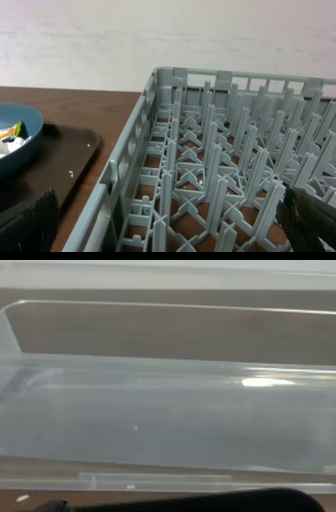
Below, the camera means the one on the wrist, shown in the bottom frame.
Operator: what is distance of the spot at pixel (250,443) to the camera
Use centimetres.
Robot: About 30.9 centimetres.
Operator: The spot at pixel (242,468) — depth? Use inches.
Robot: About 12.8 inches.
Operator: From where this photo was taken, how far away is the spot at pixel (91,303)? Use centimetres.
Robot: About 42.1 centimetres.
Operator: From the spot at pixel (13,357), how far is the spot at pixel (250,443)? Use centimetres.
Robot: About 15.4 centimetres.
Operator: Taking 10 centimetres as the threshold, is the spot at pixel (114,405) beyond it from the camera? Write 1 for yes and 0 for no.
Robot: 1
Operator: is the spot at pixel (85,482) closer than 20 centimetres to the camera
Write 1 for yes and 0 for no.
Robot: 0
